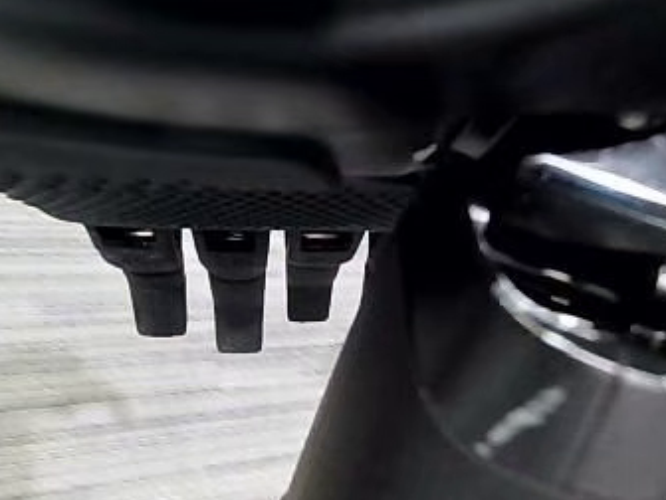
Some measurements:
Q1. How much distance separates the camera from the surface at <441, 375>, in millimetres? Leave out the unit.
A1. 78

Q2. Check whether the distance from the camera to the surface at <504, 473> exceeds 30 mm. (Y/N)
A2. Y.

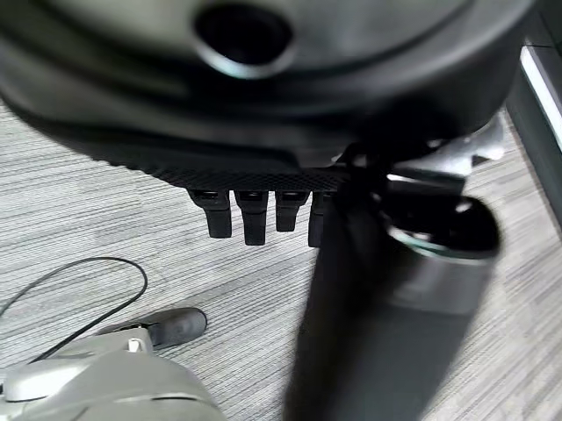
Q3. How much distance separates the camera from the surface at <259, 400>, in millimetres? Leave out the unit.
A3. 579

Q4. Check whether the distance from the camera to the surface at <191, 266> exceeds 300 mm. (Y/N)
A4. Y.

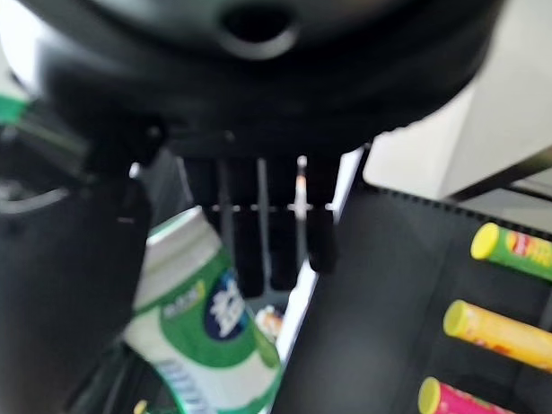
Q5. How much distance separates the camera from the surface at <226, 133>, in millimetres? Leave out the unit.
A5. 68

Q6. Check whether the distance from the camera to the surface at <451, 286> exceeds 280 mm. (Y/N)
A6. Y.

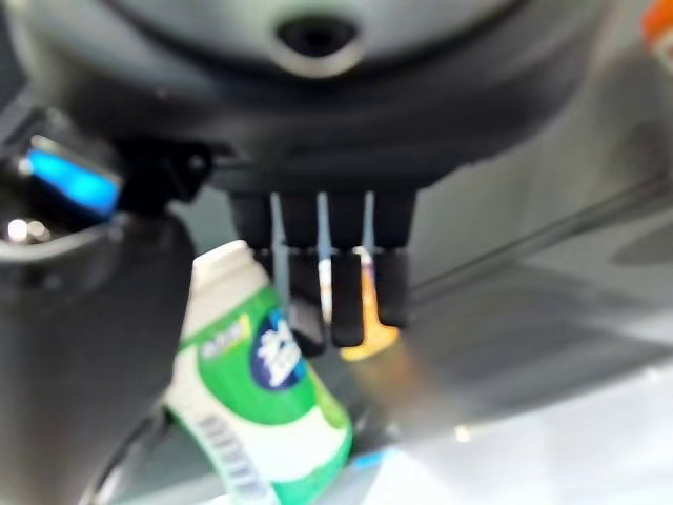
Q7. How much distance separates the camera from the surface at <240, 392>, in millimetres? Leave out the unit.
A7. 82

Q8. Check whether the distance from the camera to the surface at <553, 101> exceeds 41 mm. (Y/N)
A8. Y.

